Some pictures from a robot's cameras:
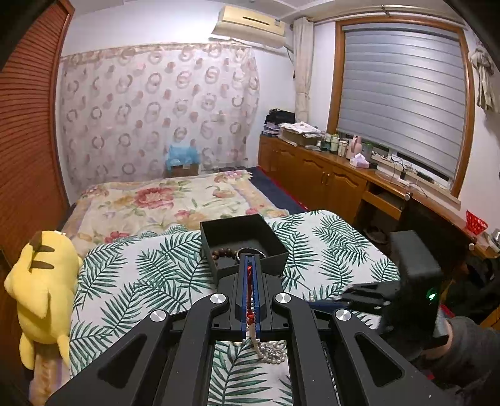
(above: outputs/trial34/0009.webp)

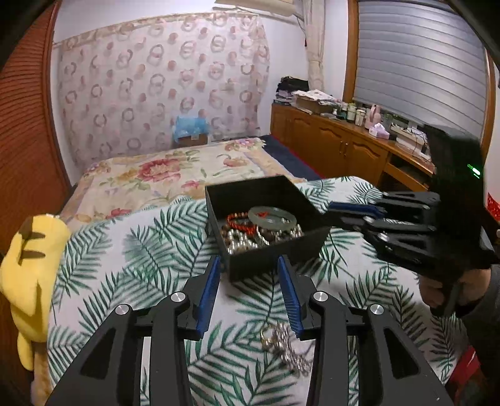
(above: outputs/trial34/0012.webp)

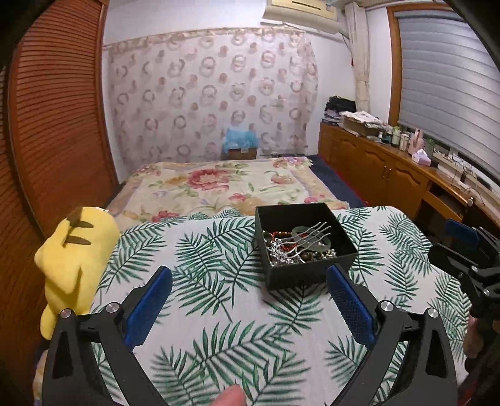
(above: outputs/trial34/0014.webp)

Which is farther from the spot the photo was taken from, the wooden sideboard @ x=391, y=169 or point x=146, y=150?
point x=146, y=150

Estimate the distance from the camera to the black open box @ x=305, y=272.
about 0.23 metres

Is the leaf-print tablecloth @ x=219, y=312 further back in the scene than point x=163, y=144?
no

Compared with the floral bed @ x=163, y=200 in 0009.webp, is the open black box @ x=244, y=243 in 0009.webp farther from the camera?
no

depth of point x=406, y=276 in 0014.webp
about 0.24 metres

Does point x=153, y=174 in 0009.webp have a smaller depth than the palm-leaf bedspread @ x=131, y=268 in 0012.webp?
no

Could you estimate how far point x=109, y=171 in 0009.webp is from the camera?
about 1.63 metres

